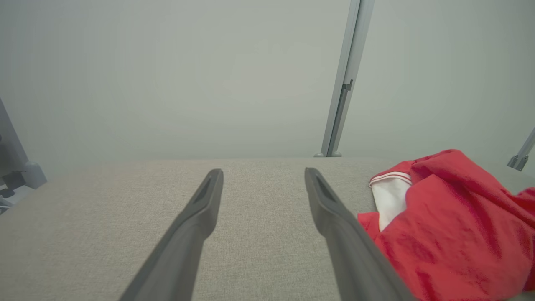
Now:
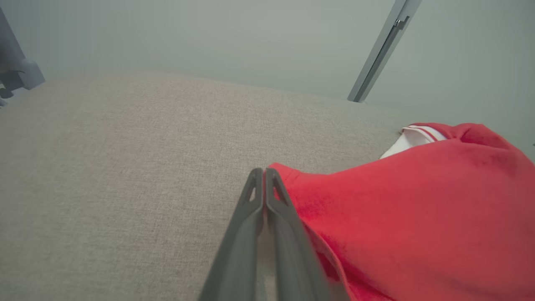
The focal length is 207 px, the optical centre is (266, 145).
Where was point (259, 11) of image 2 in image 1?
[228, 97]
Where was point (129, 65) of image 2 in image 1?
[120, 156]
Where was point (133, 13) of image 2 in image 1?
[122, 113]
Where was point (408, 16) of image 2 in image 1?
[351, 79]
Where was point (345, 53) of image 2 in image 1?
[308, 116]
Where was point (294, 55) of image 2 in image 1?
[265, 125]
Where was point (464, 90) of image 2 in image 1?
[424, 126]
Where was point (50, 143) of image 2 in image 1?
[44, 241]
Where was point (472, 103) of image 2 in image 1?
[436, 135]
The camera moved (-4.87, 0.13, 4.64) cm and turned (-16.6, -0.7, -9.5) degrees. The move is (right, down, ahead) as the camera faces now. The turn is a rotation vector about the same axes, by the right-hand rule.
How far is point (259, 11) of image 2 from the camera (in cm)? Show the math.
Match in image 1: (228, 97)
Lens distortion: small
Without the rotation = (228, 97) rotated by (16.6, 0.7, 9.5) degrees = (241, 21)
Shift in x = 241 − 259 = -18 px
Pixels from centre = 241 − 266 = -25 px
Depth = (focal length × move right − pixels from centre × move ahead) / shift = (207 × (-4.87) − (-25) × 4.64) / (-18) = (-1008.09 − (-116)) / (-18) = -892.09 / (-18) = 49.6 cm
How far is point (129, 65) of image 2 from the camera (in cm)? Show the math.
Match in image 1: (120, 156)
Lens distortion: small
Without the rotation = (120, 156) rotated by (16.6, 0.7, 9.5) degrees = (123, 70)
Shift in x = 123 − 129 = -6 px, too small to triangulate
Estimated depth ≈ 55.8 cm
